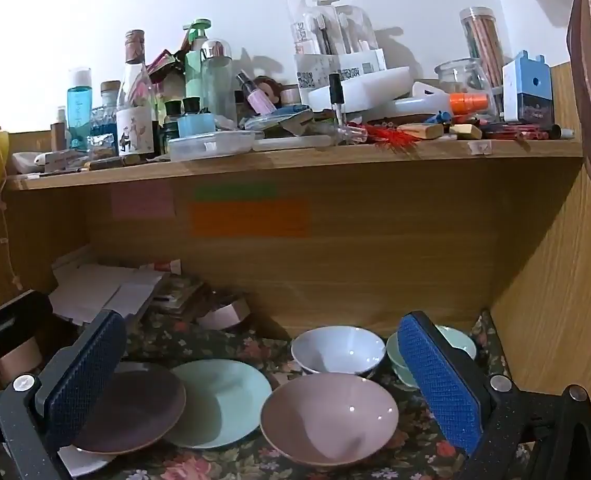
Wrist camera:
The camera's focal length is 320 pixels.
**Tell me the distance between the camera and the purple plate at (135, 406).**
The purple plate at (135, 406) sits about 37.9cm away.

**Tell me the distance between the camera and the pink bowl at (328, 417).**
The pink bowl at (328, 417) sits about 37.1cm away.

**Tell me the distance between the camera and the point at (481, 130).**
The point at (481, 130) sits about 24.6cm away.

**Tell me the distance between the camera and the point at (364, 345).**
The point at (364, 345) sits about 50.1cm away.

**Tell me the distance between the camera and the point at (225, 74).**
The point at (225, 74) sits about 36.1cm away.

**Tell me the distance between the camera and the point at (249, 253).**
The point at (249, 253) sits about 53.6cm away.

